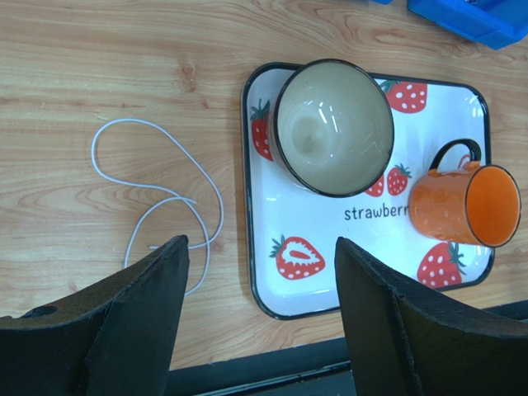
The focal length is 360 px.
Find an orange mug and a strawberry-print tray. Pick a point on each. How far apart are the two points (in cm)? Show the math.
Orange mug: pixel (464, 200), depth ≈ 36.5 cm
Strawberry-print tray: pixel (298, 220), depth ≈ 38.8 cm
Difference across the image ≈ 17.0 cm
Depth difference = 38.8 - 36.5 = 2.3 cm
Straight-line distance = √(difference across the image² + depth difference²) = √(17.0² + 2.3²) = 17.2 cm
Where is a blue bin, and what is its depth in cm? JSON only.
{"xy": [493, 22], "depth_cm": 43.0}
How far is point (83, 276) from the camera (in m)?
0.313
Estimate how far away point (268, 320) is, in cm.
37.7
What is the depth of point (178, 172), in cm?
34.4
